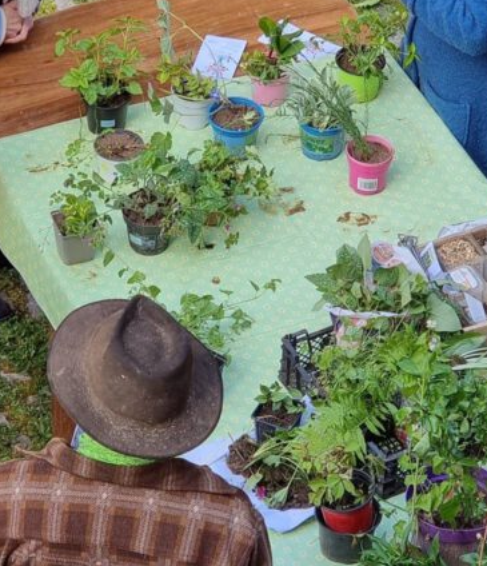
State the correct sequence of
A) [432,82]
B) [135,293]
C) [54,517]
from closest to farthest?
[54,517] → [135,293] → [432,82]

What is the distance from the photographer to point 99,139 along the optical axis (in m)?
4.38

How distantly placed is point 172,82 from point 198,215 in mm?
701

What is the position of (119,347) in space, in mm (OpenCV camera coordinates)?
(-232, 121, 2430)

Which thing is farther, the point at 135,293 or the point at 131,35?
the point at 131,35

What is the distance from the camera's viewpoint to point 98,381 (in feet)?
7.97

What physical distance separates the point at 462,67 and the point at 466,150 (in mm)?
311

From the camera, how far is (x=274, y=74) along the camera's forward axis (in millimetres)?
4469

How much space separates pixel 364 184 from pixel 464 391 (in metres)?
1.27

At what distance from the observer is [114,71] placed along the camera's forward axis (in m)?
4.40

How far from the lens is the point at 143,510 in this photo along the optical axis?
243 cm

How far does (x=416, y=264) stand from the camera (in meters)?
3.72

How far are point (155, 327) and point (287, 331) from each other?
132 cm

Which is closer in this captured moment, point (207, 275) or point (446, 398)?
point (446, 398)

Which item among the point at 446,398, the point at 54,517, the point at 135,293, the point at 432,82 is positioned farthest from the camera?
the point at 432,82

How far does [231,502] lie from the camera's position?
247cm

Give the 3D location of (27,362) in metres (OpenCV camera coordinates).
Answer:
(-0.82, 0.30, 4.93)

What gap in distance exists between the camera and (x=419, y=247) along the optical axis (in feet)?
12.6

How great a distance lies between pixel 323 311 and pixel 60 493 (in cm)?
153

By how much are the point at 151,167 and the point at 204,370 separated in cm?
150

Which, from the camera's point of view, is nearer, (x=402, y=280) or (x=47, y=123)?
(x=402, y=280)

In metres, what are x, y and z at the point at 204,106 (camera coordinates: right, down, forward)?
(-0.13, -0.59, 4.37)

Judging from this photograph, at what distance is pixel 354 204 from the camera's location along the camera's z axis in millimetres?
4162
